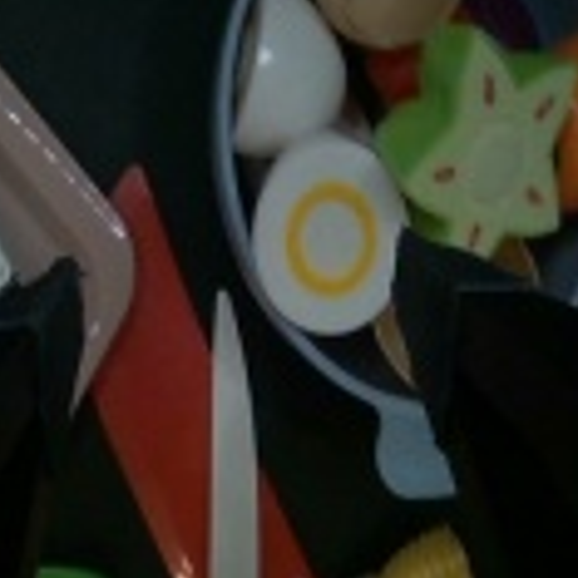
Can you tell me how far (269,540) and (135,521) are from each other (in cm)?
4.5

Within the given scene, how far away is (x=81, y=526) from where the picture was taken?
26.0 cm

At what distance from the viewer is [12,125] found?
0.792ft

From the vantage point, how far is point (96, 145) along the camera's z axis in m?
0.260

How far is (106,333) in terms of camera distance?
251 millimetres

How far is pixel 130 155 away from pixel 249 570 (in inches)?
4.40

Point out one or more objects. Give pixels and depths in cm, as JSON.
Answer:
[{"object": "red-handled knife", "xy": [224, 501], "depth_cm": 26.3}]

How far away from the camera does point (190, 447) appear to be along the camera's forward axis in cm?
26.4

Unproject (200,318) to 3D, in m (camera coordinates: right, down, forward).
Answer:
(-0.031, 0.007, 0.269)

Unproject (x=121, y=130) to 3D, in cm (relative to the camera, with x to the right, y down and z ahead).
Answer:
(-5.8, -4.1, 26.2)

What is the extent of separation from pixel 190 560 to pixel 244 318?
63mm

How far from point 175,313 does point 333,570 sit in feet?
0.287

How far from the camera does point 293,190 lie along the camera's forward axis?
8.89 inches

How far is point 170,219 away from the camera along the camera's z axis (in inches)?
10.49

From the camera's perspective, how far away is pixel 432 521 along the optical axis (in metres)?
0.289
